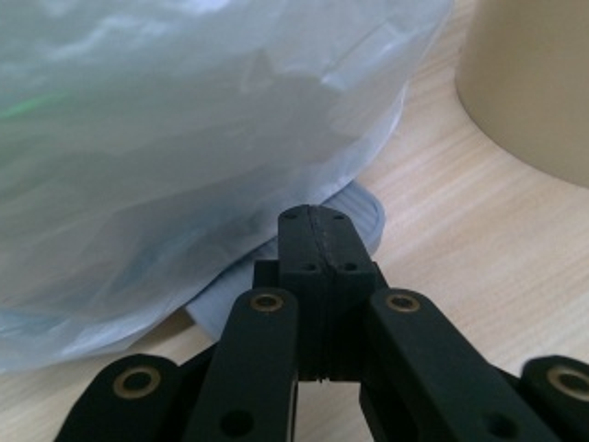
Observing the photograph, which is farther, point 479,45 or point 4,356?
point 479,45

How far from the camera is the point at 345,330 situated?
0.247 feet

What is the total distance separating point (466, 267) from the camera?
149mm

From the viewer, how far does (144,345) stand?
0.13 metres

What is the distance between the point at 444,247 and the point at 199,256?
0.10m

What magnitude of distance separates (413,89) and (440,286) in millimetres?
111

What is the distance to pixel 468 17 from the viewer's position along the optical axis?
9.65 inches

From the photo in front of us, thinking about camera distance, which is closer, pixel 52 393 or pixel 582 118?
pixel 52 393

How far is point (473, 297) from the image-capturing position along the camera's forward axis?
14.3 centimetres

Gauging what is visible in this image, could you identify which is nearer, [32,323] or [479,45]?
[32,323]

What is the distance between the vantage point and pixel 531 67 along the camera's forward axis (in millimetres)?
150

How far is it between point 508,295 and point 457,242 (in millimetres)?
26

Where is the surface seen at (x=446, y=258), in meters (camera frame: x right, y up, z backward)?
(0.057, -0.014, -0.152)

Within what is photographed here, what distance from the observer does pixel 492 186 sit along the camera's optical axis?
17.0cm

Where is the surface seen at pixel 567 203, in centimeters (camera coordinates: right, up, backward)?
(11.0, 0.7, -16.4)

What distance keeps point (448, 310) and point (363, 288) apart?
0.08 metres

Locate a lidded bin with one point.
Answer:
[116, 157]

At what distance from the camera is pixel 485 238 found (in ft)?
0.51
